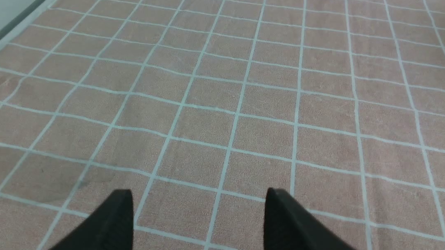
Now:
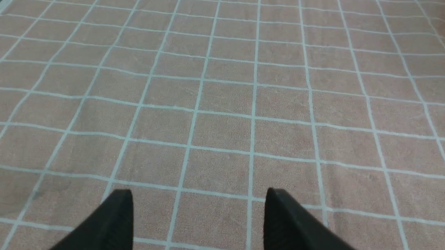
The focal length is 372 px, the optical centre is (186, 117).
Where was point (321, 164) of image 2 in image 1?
[366, 178]
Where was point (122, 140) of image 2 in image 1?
[164, 138]
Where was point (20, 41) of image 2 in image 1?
[68, 35]
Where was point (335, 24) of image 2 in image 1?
[383, 34]
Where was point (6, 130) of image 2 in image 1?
[54, 120]
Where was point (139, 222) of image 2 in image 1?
[179, 220]
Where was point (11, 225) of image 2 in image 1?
[56, 212]
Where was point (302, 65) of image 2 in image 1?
[348, 74]
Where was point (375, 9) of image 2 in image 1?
[426, 21]
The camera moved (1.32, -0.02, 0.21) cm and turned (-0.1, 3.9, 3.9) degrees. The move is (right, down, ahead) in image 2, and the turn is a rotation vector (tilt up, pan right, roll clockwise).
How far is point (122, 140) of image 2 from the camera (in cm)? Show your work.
In image 1: (164, 138)
Lens distortion: small
With the camera's turn undone = (164, 138) rotated by (0.1, -3.9, -3.9) degrees = (140, 140)
Shift in x = 140 − 122 = 18 px
Pixels from centre = 140 − 186 = -46 px
Depth = (focal length × move right − pixels from centre × move ahead) / shift = (372 × 1.32 − (-46) × 0.21) / 18 = (491.04 − (-9.66)) / 18 = 500.7 / 18 = 27.8 cm
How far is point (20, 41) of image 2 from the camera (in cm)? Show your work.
In image 1: (68, 35)
Lens distortion: small
With the camera's turn undone = (68, 35) rotated by (0.1, -3.9, -3.9) degrees = (34, 42)
Shift in x = 34 − 20 = 14 px
Pixels from centre = 34 − 186 = -152 px
Depth = (focal length × move right − pixels from centre × move ahead) / shift = (372 × 1.32 − (-152) × 0.21) / 14 = (491.04 − (-31.92)) / 14 = 522.96 / 14 = 37.4 cm
